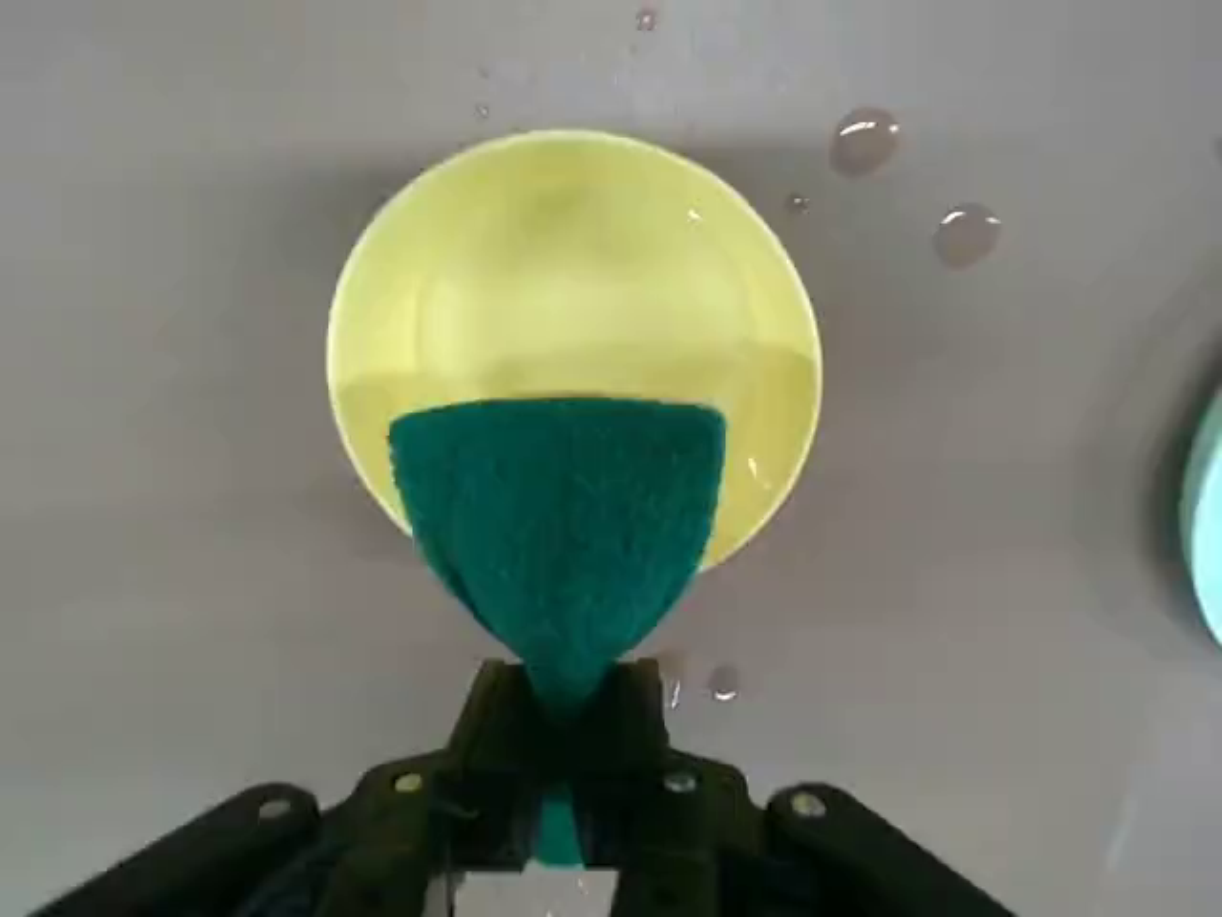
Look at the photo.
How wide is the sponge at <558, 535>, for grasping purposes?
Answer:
49mm
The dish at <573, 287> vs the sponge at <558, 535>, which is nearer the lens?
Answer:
the sponge
